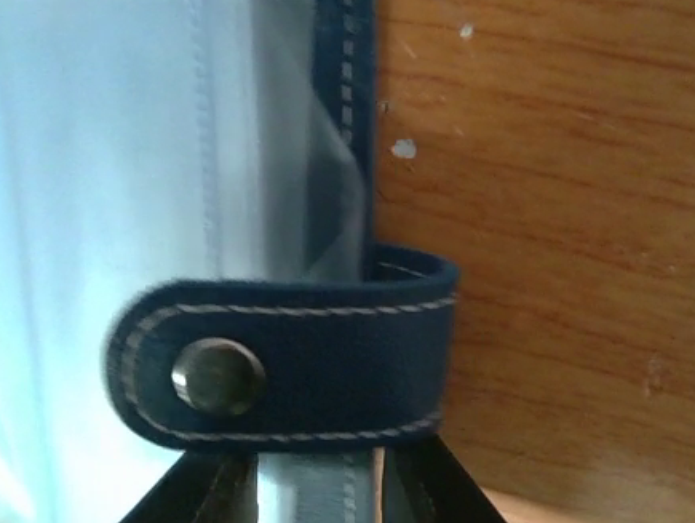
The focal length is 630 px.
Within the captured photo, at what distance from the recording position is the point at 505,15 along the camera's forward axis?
78 mm

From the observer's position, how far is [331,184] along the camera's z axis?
0.086 meters

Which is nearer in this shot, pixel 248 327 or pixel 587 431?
pixel 248 327

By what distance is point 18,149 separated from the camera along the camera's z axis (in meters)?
0.089

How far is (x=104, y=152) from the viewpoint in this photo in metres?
0.086

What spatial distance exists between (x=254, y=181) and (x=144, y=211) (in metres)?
0.018

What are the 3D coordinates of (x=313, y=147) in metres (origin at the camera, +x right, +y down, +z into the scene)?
(-0.005, -0.015, 0.084)

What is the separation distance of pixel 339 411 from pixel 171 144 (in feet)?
0.137

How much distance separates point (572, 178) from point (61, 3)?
72mm

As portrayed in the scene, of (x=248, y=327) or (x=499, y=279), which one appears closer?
(x=248, y=327)

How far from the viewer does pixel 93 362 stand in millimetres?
97

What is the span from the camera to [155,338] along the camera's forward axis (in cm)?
6.8

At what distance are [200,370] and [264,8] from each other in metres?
0.046

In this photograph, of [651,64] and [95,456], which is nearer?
[651,64]

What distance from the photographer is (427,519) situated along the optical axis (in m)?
0.068

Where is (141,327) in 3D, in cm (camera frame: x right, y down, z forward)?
(-2.3, 0.7, 6.8)

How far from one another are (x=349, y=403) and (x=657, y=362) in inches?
1.73

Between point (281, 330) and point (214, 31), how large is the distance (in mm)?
40

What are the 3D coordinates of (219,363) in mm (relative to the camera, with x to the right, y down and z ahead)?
(-14, 11, 68)

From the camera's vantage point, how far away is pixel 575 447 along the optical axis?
0.095 metres

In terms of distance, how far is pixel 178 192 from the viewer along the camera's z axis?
8.7cm
